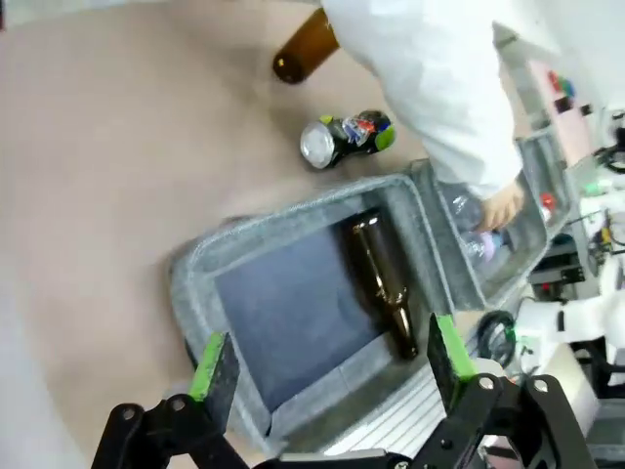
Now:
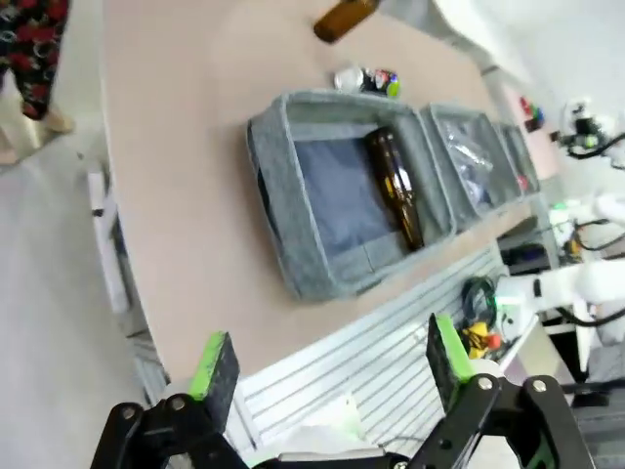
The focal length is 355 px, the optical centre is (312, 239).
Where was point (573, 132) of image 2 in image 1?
[613, 142]
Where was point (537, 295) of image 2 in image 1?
[560, 329]
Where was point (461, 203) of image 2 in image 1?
[466, 289]
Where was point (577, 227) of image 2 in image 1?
[609, 218]
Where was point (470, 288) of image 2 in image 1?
[488, 324]
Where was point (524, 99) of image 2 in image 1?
[552, 73]
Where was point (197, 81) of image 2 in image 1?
[105, 209]
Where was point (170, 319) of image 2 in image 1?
out of view
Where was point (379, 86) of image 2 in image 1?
[361, 143]
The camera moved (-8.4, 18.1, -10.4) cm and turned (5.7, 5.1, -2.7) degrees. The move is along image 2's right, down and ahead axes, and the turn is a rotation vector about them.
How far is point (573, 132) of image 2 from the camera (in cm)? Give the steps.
Same point in image 1: (613, 142)
Lens distortion: too large to triangulate
Depth ~ 80.6 cm
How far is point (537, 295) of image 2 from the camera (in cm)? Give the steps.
Same point in image 1: (560, 329)
Lens distortion: too large to triangulate
Depth ~ 88.8 cm
